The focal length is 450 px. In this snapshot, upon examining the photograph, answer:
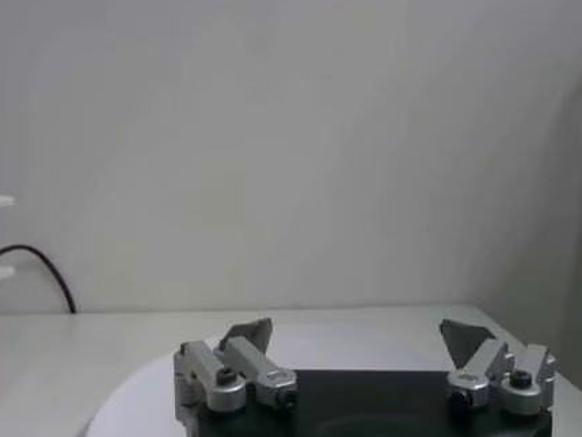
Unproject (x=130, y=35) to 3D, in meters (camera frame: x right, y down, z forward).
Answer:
(-0.210, -0.242, 0.615)

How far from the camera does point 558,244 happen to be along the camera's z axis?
673mm

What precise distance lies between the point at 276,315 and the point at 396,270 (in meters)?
0.195

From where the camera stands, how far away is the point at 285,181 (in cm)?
64.7

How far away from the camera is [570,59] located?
0.631 metres

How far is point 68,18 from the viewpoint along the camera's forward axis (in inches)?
24.07

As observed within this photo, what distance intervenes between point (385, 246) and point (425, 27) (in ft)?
1.055

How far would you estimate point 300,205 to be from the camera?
0.652 meters

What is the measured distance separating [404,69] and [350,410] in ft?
1.903

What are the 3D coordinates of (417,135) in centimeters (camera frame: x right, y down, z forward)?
(18.8, -12.3, 64.2)

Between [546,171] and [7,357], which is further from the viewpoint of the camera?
[546,171]

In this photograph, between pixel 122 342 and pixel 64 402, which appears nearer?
pixel 64 402

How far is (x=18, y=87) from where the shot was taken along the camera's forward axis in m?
0.625

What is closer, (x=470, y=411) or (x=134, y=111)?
(x=470, y=411)

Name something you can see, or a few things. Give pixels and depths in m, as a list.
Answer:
- plate (134, 414): 0.372 m

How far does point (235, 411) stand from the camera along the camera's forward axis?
0.460 feet

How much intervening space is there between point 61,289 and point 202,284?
19.5cm

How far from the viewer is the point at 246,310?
0.668 metres
